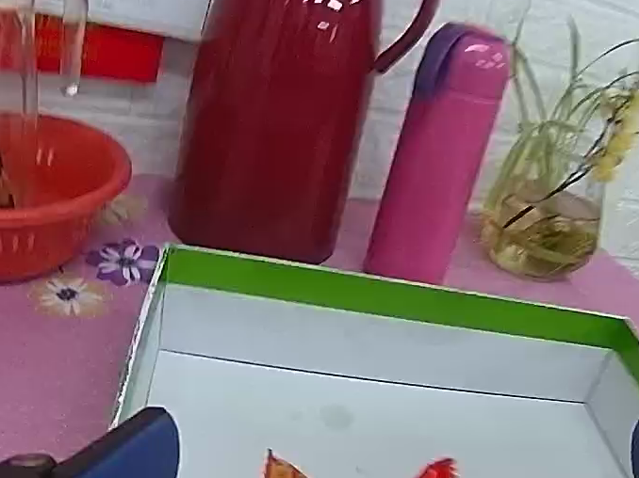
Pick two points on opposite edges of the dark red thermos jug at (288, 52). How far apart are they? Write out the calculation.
Physical span ≈ 12.2 cm
Opposite edges: (210, 26), (373, 80)
Apparent span = √((373 - 210)² + (80 - 26)²) = 172 px
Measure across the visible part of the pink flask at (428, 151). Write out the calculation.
Physical span ≈ 6.1 cm
Opposite edges: (397, 141), (480, 168)
Apparent span = √((480 - 397)² + (168 - 141)²) = 87 px
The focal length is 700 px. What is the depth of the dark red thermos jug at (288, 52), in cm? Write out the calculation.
Distance = focal length · physical span / apparent span = 700 · 12.2 / 172 = 49.7 cm
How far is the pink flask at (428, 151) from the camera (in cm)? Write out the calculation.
Distance = focal length · physical span / apparent span = 700 · 6.1 / 87 = 49.1 cm
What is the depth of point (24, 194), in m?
0.430
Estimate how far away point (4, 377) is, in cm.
31.9
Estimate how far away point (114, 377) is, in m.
0.350
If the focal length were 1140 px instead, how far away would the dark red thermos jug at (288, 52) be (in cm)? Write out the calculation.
Distance = focal length · physical span / apparent span = 1140 · 12.2 / 172 = 80.9 cm
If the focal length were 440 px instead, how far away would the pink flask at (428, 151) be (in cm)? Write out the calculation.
Distance = focal length · physical span / apparent span = 440 · 6.1 / 87 = 30.9 cm
